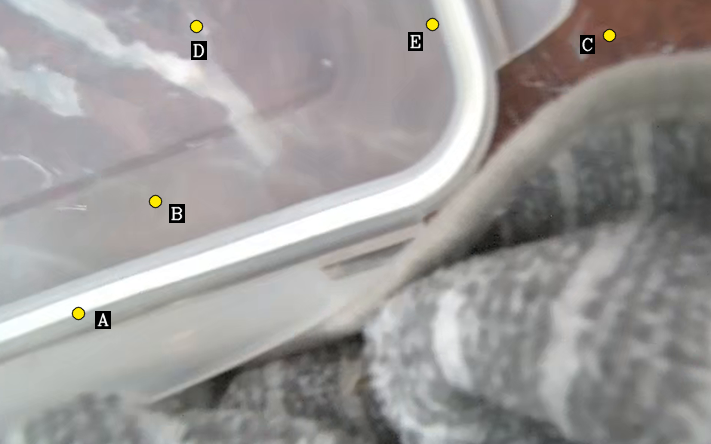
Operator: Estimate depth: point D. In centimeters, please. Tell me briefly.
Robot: Roughly 11.9 cm.
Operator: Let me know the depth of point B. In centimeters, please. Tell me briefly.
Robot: Close to 11.8 cm.
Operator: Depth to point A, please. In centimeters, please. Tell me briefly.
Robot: 11.6 cm or so.
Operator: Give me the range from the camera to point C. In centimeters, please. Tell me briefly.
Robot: 10.3 cm from the camera.
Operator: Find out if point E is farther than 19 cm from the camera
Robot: no
